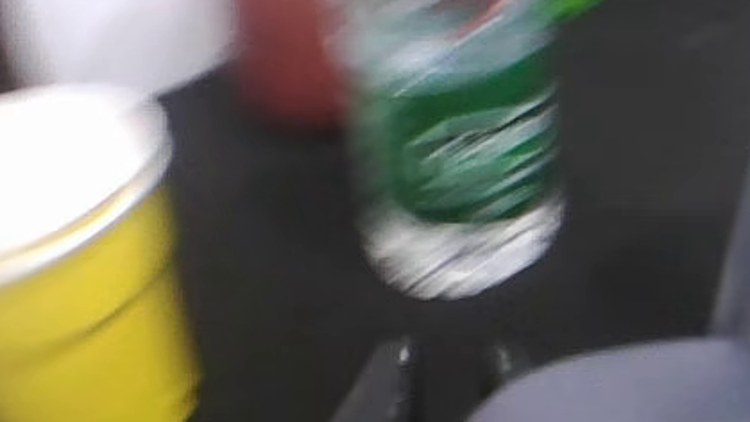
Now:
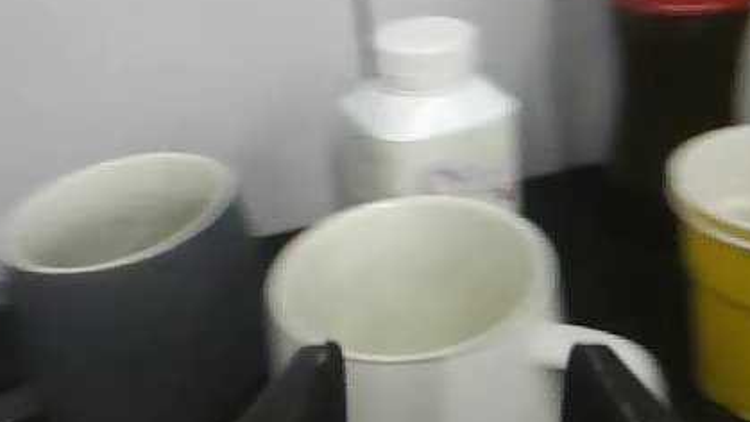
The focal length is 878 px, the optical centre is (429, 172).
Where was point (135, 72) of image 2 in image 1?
out of view
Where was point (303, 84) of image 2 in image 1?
out of view
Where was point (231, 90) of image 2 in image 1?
out of view
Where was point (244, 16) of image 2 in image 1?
out of view
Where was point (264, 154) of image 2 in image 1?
out of view
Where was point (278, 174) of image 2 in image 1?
out of view
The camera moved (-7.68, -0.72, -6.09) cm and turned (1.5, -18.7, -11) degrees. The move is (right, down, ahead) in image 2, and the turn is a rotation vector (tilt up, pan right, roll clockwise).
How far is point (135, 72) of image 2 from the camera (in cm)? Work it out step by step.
In image 1: out of view, so can't triangulate
Estimated depth ≈ 39.8 cm
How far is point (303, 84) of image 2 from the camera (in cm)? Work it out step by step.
In image 1: out of view, so can't triangulate
Estimated depth ≈ 42.4 cm
